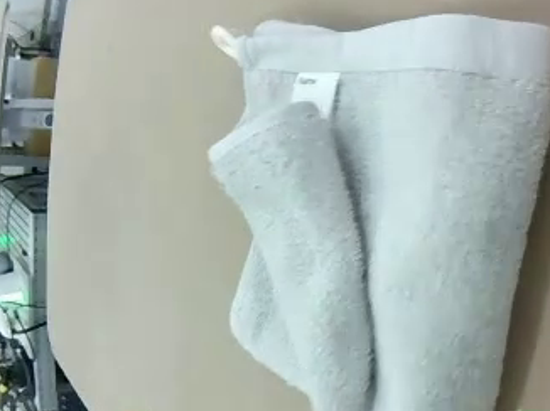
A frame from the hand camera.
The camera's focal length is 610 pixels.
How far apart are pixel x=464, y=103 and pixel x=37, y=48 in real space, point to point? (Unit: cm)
approx. 447.6 centimeters
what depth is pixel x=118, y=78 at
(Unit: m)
approx. 0.557 meters
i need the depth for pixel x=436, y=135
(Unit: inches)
approx. 7.7 inches
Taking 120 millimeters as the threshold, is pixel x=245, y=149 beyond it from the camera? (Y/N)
Y
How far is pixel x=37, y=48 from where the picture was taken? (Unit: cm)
approx. 413.5 centimeters
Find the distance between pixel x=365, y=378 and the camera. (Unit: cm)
approx. 22.4 centimeters
